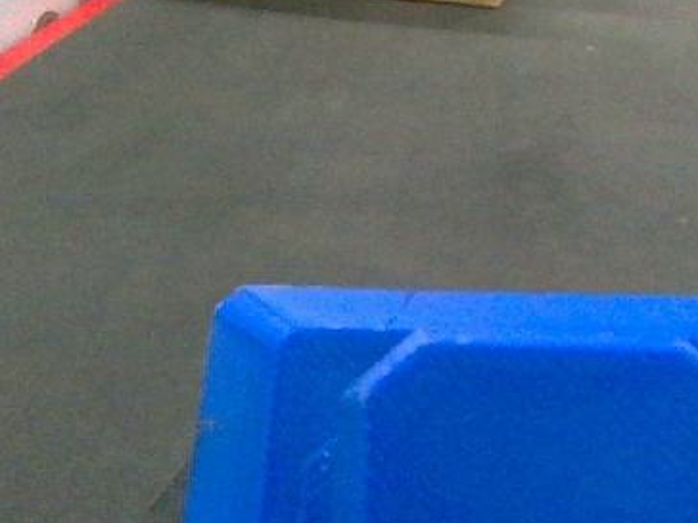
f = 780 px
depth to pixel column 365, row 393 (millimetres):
63
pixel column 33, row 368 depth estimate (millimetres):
445
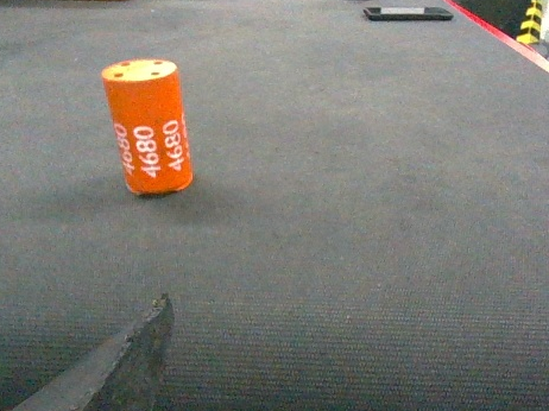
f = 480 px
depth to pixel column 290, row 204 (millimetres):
313
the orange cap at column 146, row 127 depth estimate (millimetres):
298
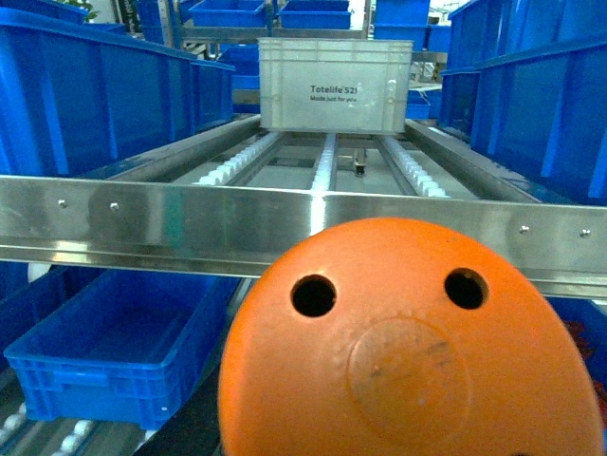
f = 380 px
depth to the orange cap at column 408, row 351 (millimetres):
68
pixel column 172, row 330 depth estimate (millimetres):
1047
